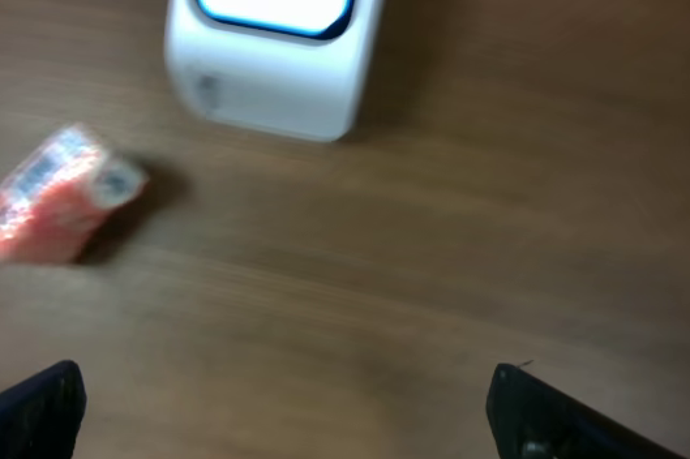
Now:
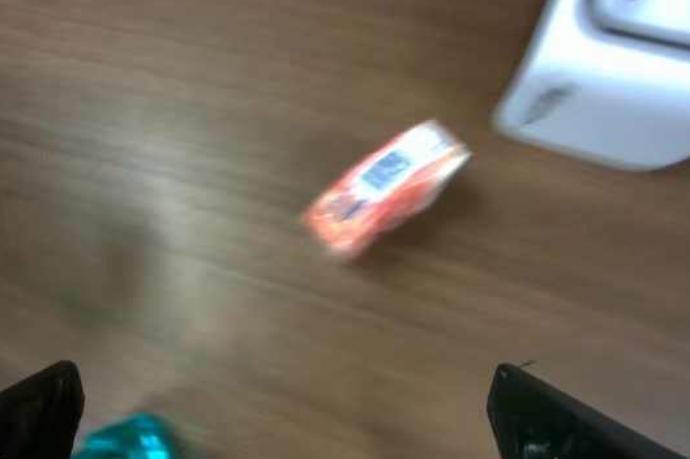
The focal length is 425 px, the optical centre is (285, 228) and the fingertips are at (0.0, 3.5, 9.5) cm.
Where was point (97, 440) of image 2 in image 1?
out of view
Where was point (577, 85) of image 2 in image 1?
[219, 71]
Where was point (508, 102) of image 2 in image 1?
[179, 90]
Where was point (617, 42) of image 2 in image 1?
[230, 30]
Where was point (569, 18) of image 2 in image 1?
[188, 9]
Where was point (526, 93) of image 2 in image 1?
[186, 81]
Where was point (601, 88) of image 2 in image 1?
[239, 72]
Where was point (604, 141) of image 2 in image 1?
[281, 119]
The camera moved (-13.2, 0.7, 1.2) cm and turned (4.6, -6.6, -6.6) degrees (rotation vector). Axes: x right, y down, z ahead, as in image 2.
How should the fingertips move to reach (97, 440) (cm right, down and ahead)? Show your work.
In image 1: out of view, so can't triangulate
Estimated depth ~ 17.1 cm
Right of the camera ~ -7.7 cm
Down from the camera ~ 8.6 cm
From the fingertips = (right, down, depth) - fingertips = (-7.7, 8.6, 17.1) - (0.0, 3.5, 9.5) = (-7.7, 5.1, 7.6) cm
Is that point where the fingertips would close? no
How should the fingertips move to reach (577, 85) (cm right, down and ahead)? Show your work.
In image 1: (219, 71)
Lens distortion: small
Without the rotation = (219, 71) rotated by (-4.6, 6.6, 6.6) degrees = (285, 106)
Parallax in x = 285 - 577 = -292 px
Pixels from centre = 285 - 285 = 0 px
Depth = (focal length * move right - pixels from centre * move ahead) / parallax = (425 * (-13.2) - 0 * 1.2) / (-292) = (-5610 - 0) / (-292) = -5610 / (-292) = 19.2 cm
Right of the camera ~ 13.4 cm
Down from the camera ~ -6.6 cm
From the fingertips = (right, down, depth) - fingertips = (13.4, -6.6, 19.2) - (0.0, 3.5, 9.5) = (13.4, -10.1, 9.7) cm
Is that point where the fingertips would close? no
